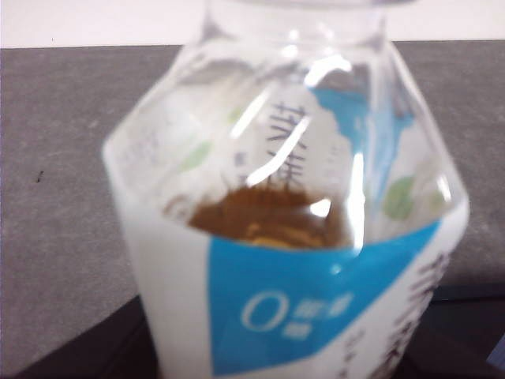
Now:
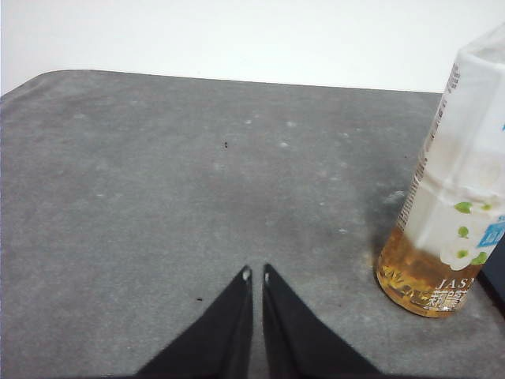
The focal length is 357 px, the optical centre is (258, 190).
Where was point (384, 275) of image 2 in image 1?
out of view
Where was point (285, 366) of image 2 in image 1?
on the gripper
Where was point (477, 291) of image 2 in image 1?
out of view
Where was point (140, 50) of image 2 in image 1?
out of view
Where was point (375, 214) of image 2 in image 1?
hidden
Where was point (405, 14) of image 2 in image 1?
out of view
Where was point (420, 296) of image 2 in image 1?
out of view
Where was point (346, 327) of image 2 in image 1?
out of view
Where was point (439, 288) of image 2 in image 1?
out of view
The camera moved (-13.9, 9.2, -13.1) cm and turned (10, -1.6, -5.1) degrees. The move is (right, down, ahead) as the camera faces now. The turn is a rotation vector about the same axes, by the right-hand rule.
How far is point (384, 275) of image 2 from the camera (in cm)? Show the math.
In image 1: out of view, so can't triangulate
Depth: about 26.5 cm
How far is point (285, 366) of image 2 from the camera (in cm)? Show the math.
In image 1: it moves with the camera, so can't triangulate
Depth: about 8.1 cm
